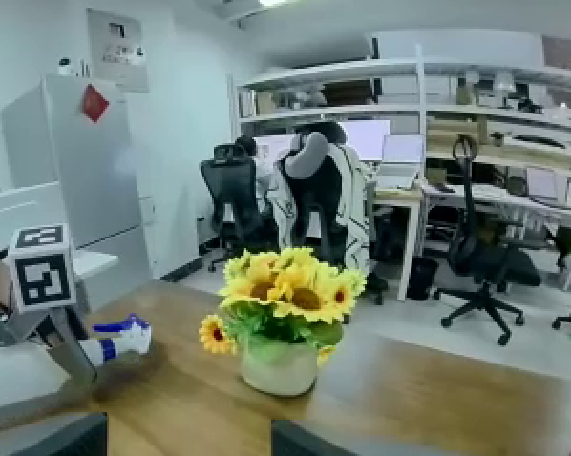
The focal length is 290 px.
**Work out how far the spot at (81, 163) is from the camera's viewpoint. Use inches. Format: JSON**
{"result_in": 43.8}

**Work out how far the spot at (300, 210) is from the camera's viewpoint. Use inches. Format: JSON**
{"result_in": 74.5}

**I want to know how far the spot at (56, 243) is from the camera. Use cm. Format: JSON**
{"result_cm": 22.6}

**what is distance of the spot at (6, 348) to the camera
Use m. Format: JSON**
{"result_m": 0.209}

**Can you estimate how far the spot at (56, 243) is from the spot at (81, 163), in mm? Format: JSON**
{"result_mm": 1179}

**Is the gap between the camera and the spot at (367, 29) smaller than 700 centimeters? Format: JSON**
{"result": true}

